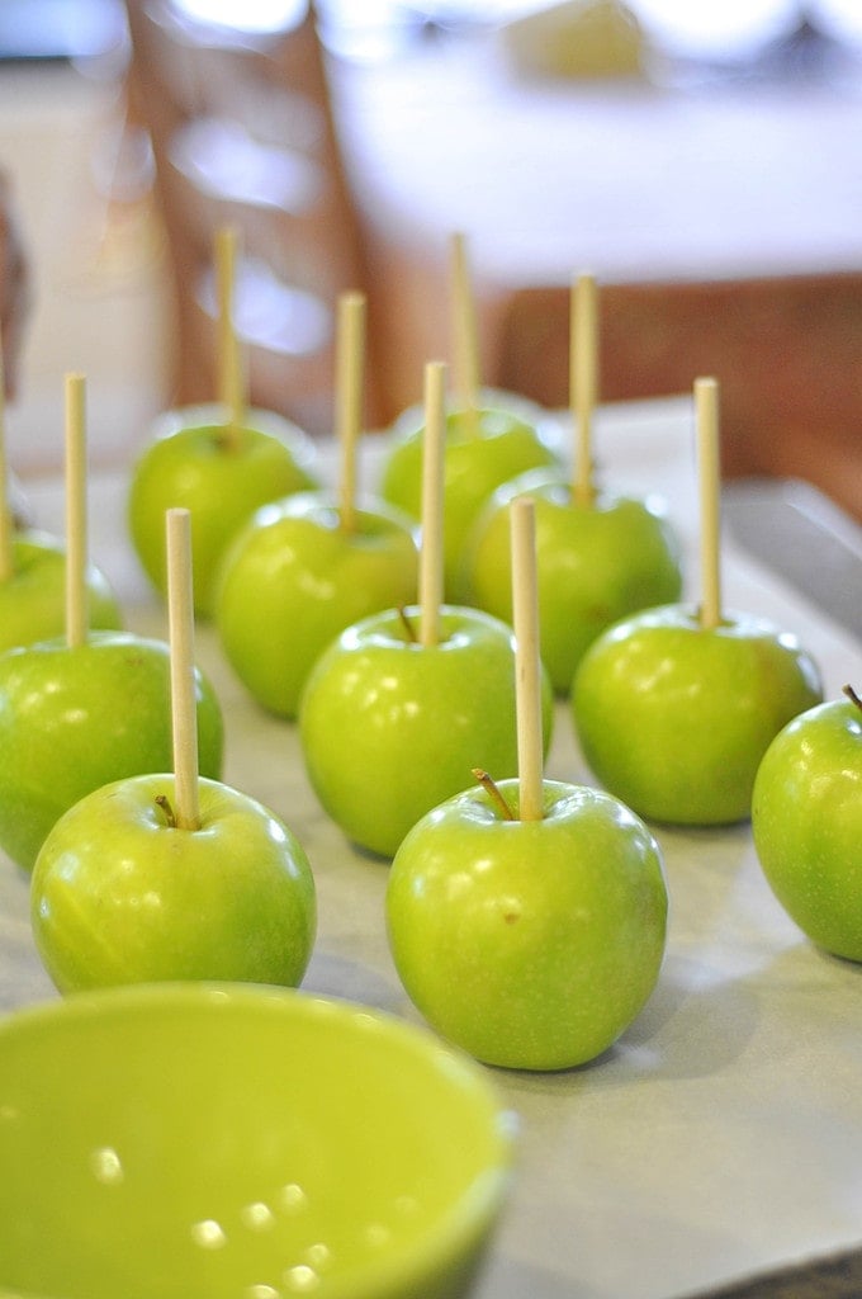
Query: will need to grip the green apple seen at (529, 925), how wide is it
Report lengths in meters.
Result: 0.078m
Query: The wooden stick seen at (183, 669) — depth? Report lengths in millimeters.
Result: 698mm
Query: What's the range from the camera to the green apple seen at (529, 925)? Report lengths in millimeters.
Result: 691mm
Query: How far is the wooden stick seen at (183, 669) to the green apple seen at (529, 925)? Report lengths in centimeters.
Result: 11.5cm
